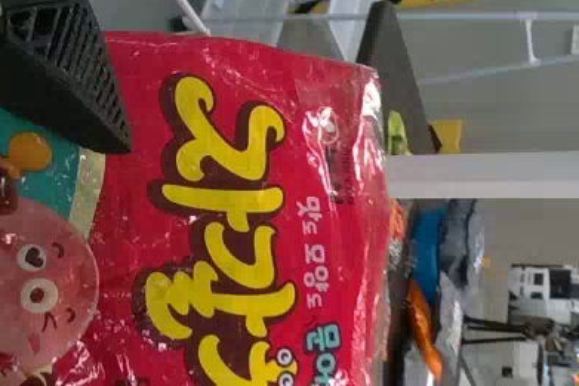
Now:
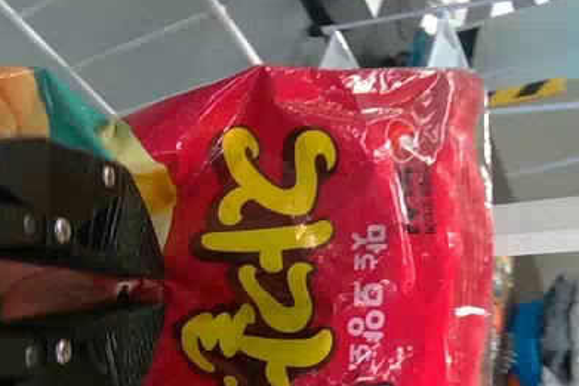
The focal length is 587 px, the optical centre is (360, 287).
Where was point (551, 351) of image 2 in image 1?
[449, 256]
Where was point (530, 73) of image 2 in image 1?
out of view
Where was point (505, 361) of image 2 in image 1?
[407, 266]
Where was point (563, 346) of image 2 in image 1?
[460, 252]
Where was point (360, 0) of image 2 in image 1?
out of view
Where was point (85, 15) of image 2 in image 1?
out of view
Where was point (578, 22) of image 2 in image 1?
out of view
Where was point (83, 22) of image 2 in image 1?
out of view
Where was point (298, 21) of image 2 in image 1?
out of view
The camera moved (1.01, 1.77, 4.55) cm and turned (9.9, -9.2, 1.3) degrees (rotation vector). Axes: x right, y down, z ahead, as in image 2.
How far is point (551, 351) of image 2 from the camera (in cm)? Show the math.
Match in image 1: (449, 256)
Lens distortion: small
Corrected for the turn = (449, 256) rotated by (-9.9, 9.2, -1.3) degrees = (550, 356)
Disparity in y = 356 - 351 = 5 px, too small to triangulate
Depth: about 132.1 cm
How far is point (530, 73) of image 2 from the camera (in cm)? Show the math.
Match in image 1: out of view, so can't triangulate
Depth: about 225.0 cm
